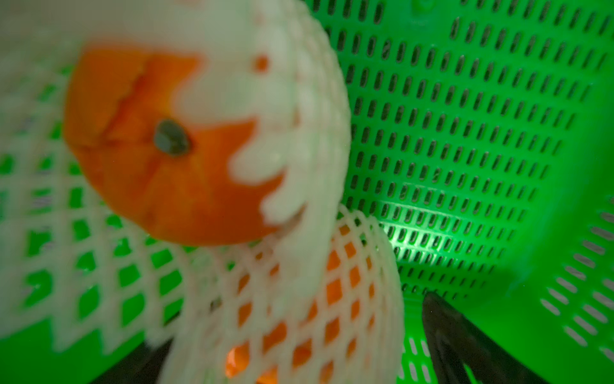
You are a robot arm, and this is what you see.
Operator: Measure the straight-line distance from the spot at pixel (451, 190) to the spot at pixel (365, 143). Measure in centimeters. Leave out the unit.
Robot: 5.0
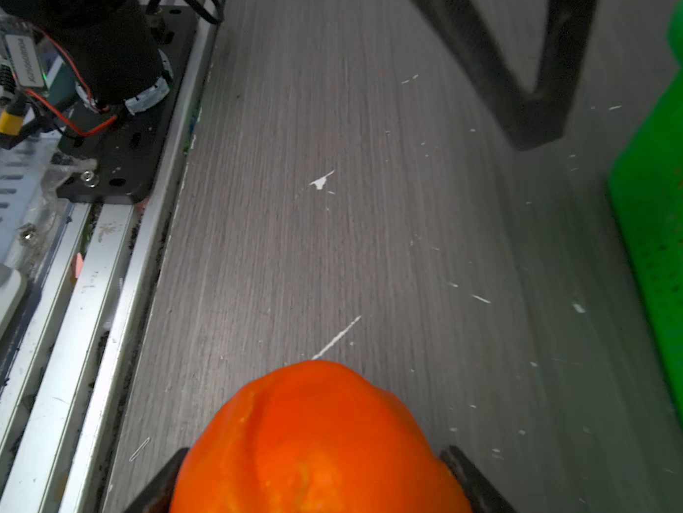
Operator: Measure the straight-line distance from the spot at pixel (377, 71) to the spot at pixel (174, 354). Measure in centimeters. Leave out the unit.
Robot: 25.8
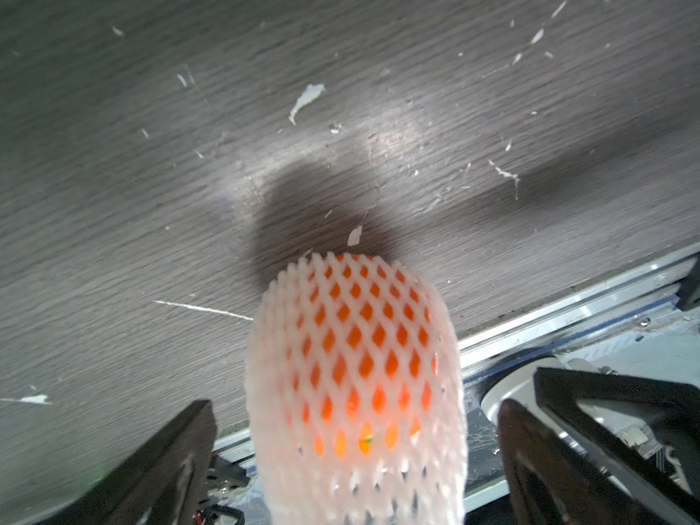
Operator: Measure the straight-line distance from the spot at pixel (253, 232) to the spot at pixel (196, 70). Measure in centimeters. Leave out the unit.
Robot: 5.7
